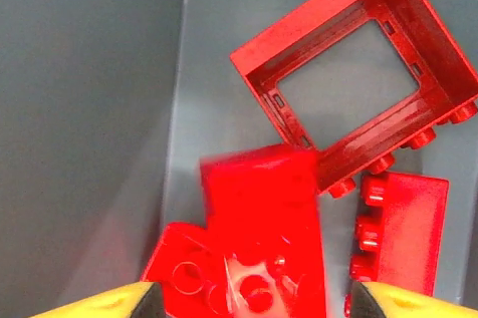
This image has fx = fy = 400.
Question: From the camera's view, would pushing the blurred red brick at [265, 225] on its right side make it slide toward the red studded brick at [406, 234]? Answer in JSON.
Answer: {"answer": "no"}

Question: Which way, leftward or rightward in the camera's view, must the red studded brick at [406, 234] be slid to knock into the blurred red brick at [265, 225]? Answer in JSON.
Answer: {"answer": "leftward"}

